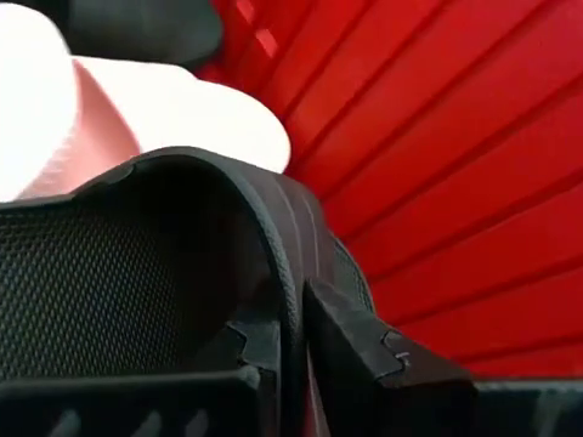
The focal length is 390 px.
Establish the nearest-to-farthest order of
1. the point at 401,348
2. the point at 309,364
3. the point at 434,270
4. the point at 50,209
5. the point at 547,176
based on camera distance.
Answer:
the point at 401,348 < the point at 309,364 < the point at 50,209 < the point at 547,176 < the point at 434,270

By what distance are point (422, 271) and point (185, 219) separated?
155 mm

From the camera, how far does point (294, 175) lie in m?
0.290

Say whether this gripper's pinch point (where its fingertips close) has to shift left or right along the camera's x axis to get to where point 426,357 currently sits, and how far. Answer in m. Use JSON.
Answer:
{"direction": "right", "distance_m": 0.020}

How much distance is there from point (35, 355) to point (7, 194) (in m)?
0.060

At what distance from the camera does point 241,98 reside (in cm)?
26.4

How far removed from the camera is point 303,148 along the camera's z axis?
10.93 inches

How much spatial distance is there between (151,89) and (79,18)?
0.058 meters

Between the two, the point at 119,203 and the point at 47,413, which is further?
the point at 119,203

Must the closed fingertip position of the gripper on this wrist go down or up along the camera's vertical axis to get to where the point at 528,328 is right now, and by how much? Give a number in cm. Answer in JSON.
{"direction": "down", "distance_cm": 3.4}

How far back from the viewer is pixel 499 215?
19.8 centimetres

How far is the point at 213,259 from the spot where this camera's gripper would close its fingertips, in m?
0.044

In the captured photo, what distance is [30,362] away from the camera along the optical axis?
0.109m

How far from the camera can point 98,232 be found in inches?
4.81

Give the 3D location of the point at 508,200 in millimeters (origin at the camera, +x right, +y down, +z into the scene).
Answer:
(102, -8, 194)

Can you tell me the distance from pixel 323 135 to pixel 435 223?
0.091 m

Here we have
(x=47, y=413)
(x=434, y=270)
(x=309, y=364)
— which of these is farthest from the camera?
(x=434, y=270)

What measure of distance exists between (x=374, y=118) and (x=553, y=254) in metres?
0.112

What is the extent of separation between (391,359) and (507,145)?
0.159 metres

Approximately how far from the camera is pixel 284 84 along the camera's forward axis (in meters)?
0.273

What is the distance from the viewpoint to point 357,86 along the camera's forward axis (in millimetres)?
234

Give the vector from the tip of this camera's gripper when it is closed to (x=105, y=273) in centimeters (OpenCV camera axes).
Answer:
(-6.2, -0.2, 1.4)

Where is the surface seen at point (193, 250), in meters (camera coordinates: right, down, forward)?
(-0.036, 0.012, 0.141)

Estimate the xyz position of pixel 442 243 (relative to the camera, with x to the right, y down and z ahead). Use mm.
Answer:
(83, 14, 223)

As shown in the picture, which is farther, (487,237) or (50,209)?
(487,237)

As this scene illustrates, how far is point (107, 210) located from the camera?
123 mm

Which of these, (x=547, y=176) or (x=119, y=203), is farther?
(x=547, y=176)
